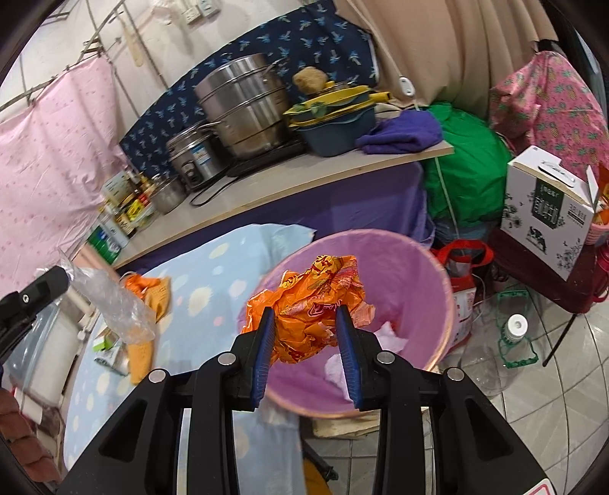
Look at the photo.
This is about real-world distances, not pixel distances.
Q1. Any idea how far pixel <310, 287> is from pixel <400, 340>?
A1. 280 millimeters

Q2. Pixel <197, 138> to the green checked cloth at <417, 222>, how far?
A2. Not in the image

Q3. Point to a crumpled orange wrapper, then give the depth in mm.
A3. <312, 301>, 119 millimeters

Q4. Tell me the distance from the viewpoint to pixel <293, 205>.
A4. 632 millimeters

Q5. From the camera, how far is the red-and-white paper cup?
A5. Red-and-white paper cup not visible

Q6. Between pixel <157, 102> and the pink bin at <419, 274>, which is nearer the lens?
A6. The pink bin at <419, 274>

